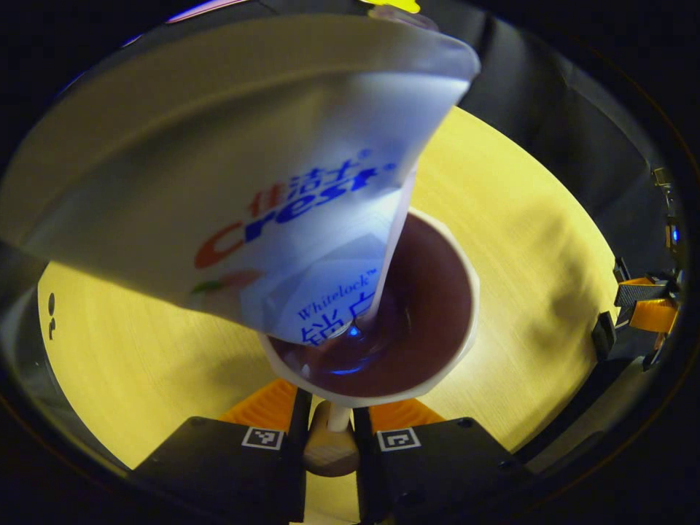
Operator: Need depth of the spot at pixel column 168, row 374 from the camera. Measure in centimetres. Round it. Digits only.
Robot: 15
Operator: Need depth of the spot at pixel column 497, row 289 from the camera. Measure in centimetres. Round it. Digits only.
Robot: 21
Operator: Need depth of the spot at pixel column 184, row 391 from the camera. Measure in centimetres. Round it. Digits only.
Robot: 15
Operator: Need depth of the spot at pixel column 417, row 219 from the camera. Measure in centimetres. Round it. Digits only.
Robot: 9
Operator: Need depth of the spot at pixel column 144, row 354 from the camera. Measure in centimetres. Round it. Digits only.
Robot: 16
Operator: Need depth of the spot at pixel column 377, row 426 from the camera. Measure in centimetres. Round it. Digits only.
Robot: 7
Operator: the camera and the spot at pixel column 238, row 389 less than 30 cm apart?
Robot: Yes
Operator: Estimate how far the spot at pixel column 168, row 374 lies from the spot at pixel column 417, row 219 in the physical scene. Measure in centimetres. Round it. Digits only.
Robot: 26
